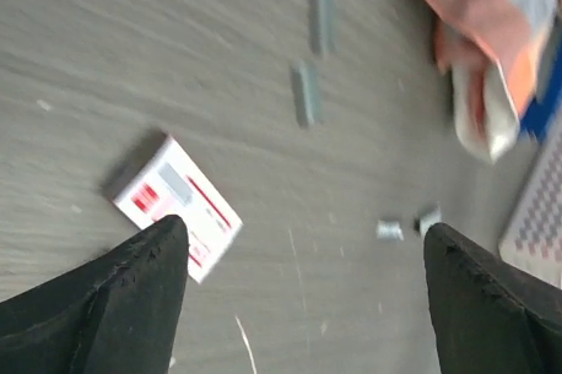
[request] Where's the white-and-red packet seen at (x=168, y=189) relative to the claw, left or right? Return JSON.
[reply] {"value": "left"}
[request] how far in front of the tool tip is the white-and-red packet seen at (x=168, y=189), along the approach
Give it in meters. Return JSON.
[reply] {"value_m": 0.063}
